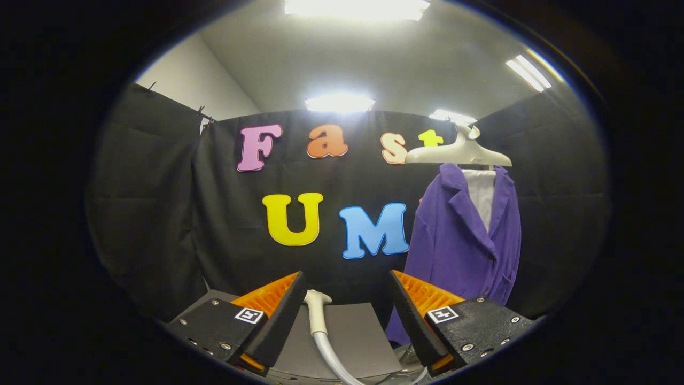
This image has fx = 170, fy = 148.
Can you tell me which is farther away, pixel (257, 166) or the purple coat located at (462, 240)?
Pixel (257, 166) is farther.
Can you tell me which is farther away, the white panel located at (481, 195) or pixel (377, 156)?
Pixel (377, 156) is farther.
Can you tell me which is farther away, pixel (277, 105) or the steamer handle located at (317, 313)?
Pixel (277, 105) is farther.
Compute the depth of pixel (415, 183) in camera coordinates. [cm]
92.8cm, roughly.
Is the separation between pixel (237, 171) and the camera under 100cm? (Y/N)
Y
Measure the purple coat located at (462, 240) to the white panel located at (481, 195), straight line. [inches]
Around 5.7in.
